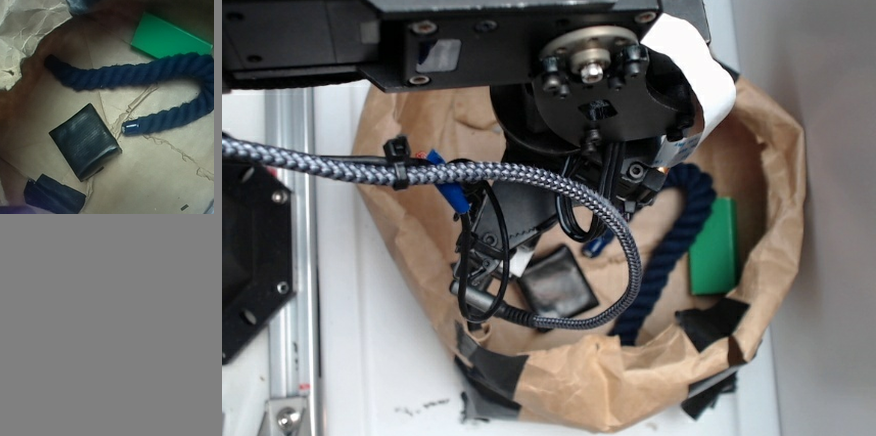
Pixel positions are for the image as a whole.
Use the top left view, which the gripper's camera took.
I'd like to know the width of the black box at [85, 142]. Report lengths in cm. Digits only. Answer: 4.0
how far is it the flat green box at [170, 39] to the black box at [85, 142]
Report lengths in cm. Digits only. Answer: 10.5
